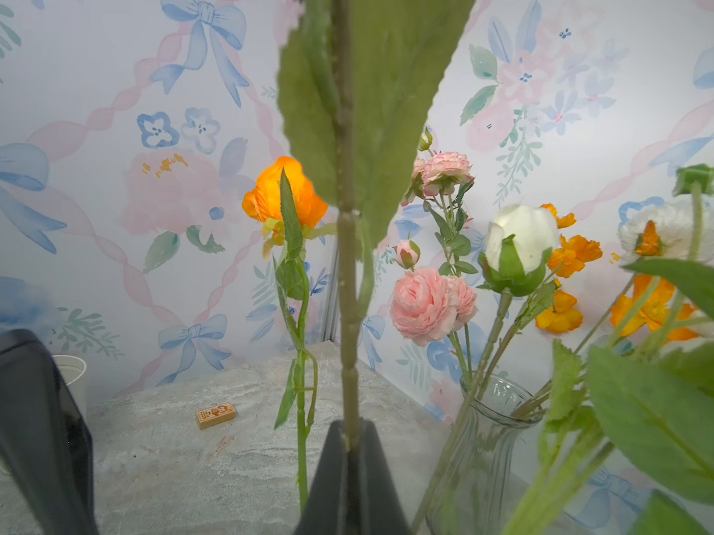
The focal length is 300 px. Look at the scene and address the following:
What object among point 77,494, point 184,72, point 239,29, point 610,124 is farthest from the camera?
point 239,29

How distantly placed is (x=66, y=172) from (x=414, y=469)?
73.2cm

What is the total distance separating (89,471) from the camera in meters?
0.128

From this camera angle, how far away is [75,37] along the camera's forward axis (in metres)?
0.432

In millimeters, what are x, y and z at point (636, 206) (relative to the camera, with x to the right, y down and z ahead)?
(423, -86, 455)

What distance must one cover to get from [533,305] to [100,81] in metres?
0.704

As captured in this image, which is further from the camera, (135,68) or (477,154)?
(477,154)

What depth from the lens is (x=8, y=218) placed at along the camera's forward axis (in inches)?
17.44

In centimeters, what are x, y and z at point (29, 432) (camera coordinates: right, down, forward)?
(-10.9, 5.1, 9.9)

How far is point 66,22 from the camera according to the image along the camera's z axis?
42.1 cm

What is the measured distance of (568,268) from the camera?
37.3 cm

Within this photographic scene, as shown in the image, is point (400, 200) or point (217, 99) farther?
point (217, 99)

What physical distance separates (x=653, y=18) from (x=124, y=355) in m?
1.045

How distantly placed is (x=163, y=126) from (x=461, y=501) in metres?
0.733

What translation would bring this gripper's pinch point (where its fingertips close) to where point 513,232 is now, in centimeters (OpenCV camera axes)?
(10.9, -7.3, 11.5)

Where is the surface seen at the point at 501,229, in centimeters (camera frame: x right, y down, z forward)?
(10.3, -2.6, 21.5)

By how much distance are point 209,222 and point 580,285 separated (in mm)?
715

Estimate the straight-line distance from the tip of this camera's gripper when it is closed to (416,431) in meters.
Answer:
0.604

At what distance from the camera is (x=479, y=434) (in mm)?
385

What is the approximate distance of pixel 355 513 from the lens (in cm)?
6.4

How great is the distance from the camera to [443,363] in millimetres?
697

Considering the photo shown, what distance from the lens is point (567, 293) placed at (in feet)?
1.698

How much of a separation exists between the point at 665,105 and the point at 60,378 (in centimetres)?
68.9

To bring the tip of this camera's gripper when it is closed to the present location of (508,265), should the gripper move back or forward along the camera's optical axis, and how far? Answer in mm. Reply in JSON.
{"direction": "forward", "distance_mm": 112}

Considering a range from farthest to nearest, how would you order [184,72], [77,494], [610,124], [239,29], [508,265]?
[239,29] > [184,72] > [610,124] > [508,265] > [77,494]

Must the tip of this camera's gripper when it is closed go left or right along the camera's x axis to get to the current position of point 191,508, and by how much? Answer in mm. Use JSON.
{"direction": "left", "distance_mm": 224}

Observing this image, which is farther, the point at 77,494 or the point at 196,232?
the point at 196,232
